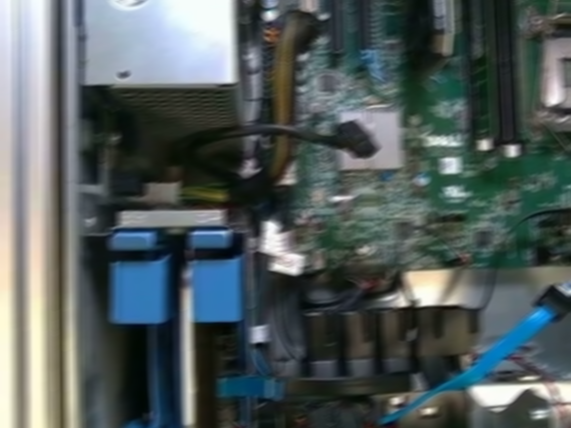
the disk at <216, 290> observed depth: 210 millimetres
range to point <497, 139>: 351 millimetres
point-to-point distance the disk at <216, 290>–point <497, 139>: 245 millimetres
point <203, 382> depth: 211 millimetres
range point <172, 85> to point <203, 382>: 127 millimetres
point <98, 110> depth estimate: 227 millimetres
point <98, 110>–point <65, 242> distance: 66 millimetres
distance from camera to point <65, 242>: 195 millimetres
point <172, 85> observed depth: 207 millimetres
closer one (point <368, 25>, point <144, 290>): Point <144, 290>
